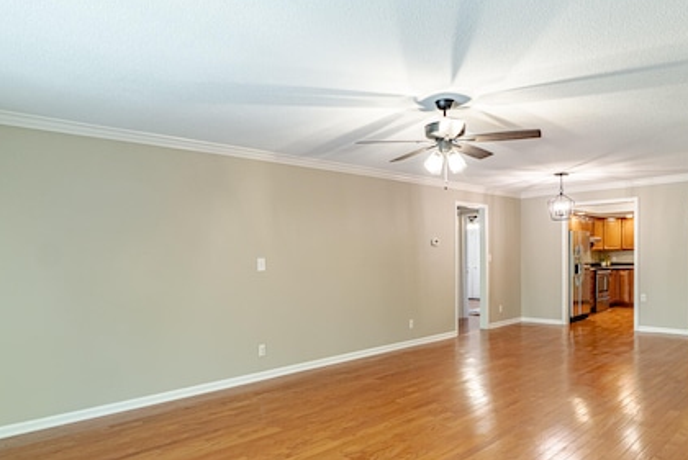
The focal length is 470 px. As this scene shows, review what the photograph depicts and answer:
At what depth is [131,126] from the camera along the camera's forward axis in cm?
421

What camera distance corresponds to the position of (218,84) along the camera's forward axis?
319 cm

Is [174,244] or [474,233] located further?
[474,233]

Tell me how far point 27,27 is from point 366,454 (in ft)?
10.2

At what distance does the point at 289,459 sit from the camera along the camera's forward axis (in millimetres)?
3114

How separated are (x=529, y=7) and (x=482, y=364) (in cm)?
438

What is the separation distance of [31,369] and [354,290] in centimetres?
341

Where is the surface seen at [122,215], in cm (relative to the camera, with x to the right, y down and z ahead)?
(-196, -12, 430)

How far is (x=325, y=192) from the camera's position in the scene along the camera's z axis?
5.75 m

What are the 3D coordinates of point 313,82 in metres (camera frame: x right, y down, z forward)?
(-0.19, -0.95, 3.14)

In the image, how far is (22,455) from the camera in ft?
10.9

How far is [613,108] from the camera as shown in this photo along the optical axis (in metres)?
3.60

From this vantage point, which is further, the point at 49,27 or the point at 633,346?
the point at 633,346

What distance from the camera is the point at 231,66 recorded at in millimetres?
2887

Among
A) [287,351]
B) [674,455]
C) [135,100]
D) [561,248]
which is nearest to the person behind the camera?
[674,455]

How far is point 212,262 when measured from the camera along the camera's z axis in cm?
479

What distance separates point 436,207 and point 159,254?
163 inches

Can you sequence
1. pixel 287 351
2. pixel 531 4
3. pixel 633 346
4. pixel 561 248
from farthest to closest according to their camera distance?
pixel 561 248 > pixel 633 346 > pixel 287 351 > pixel 531 4

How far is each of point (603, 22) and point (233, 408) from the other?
3.92 meters

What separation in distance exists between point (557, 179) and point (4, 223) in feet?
22.5

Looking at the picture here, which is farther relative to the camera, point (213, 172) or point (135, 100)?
point (213, 172)

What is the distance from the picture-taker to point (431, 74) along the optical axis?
2.95m

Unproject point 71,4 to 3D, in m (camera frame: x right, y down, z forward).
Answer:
(-1.21, -1.00, 2.21)
